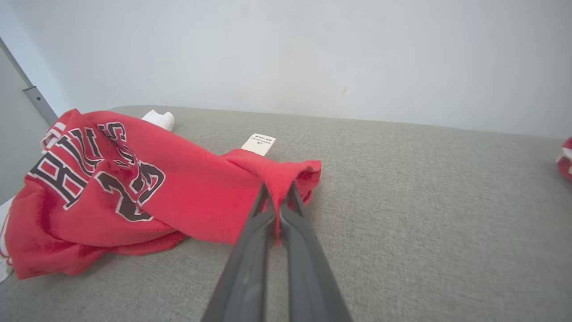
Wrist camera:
**Question:** Estimate depth: the point at (x=528, y=243).
**Answer:** 15.1 cm.

**Question:** i need the depth for the point at (x=362, y=40)
**Answer:** 40.8 cm.

**Question:** Estimate the camera's range to the point at (x=467, y=189).
**Answer:** Depth: 19.7 cm.

**Question:** I wonder if the point at (x=436, y=298) is further away from the camera than the point at (x=300, y=22). (Y/N)
**Answer:** N.

**Question:** Find the distance between the point at (x=431, y=33) and the camera.
**Answer:** It's about 36.5 cm away.

**Question:** Give me the range from the camera to the point at (x=363, y=308).
**Answer:** 13.4 cm.

